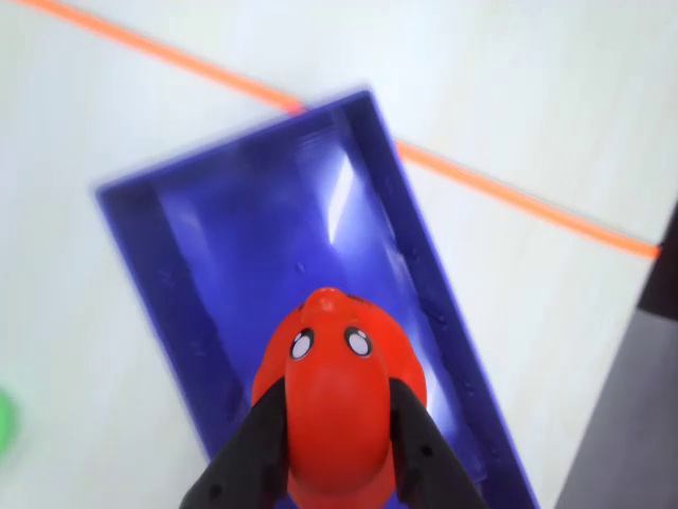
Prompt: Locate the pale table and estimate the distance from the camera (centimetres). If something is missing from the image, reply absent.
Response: <551, 94>, 24.0 cm

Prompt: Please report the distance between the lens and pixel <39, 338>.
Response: around 20.2 cm

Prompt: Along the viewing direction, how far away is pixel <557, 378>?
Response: around 22.4 cm

